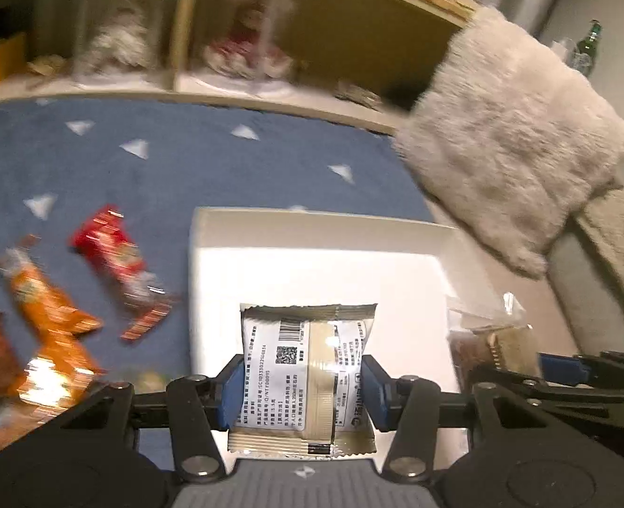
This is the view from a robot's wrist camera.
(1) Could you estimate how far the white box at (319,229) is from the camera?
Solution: Maybe 377 mm.
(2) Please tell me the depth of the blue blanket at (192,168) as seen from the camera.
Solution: Close to 410 mm.
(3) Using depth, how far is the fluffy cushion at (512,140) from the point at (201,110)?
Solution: approx 478 mm
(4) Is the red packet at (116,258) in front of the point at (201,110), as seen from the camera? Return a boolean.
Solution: True
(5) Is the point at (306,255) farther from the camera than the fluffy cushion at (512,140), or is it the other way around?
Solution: The more distant is the fluffy cushion at (512,140).
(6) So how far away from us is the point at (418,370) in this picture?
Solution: I'd say 327 mm.
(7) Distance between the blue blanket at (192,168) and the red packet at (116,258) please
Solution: About 172 mm apart.
